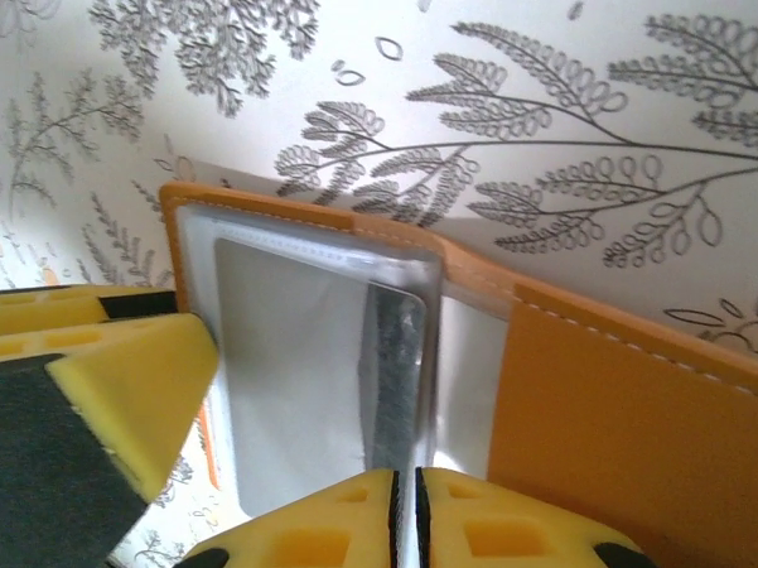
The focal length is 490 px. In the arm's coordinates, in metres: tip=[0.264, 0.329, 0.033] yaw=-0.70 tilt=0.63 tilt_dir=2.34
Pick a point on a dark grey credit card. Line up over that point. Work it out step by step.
Dark grey credit card: at (399, 366)
Going straight down, the gripper lands at: (447, 450)
Offset right in the image ≈ -0.007 m
Offset up in the image ≈ 0.020 m
Image right, in the arm's axes = (cos(yaw), sin(yaw)) = (cos(-0.70), sin(-0.70)) = (0.765, -0.644)
Image up, in the arm's axes = (-sin(yaw), cos(yaw)) = (0.644, 0.765)
Move = offset right × image right + offset up × image up = -0.007 × (0.765, -0.644) + 0.020 × (0.644, 0.765) = (0.008, 0.020) m
New position = tip + move = (0.264, 0.329) + (0.008, 0.020) = (0.272, 0.349) m
Length of the move = √(0.008² + 0.020²) = 0.022 m
Lined up already (within 0.02 m)? 0.022 ≥ 0.02, so no
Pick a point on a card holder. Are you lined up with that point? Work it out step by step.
Card holder: at (626, 417)
Going straight down, the gripper lands at: (447, 450)
Offset right in the image ≈ 0.034 m
Offset up in the image ≈ 0.025 m
Image right, in the arm's axes = (cos(yaw), sin(yaw)) = (cos(-0.70), sin(-0.70)) = (0.765, -0.644)
Image up, in the arm's axes = (-sin(yaw), cos(yaw)) = (0.644, 0.765)
Move = offset right × image right + offset up × image up = 0.034 × (0.765, -0.644) + 0.025 × (0.644, 0.765) = (0.042, -0.003) m
New position = tip + move = (0.264, 0.329) + (0.042, -0.003) = (0.306, 0.326) m
Length of the move = √(0.042² + (-0.003)²) = 0.042 m
Lined up (within 0.02 m)? 0.042 ≥ 0.02, so no
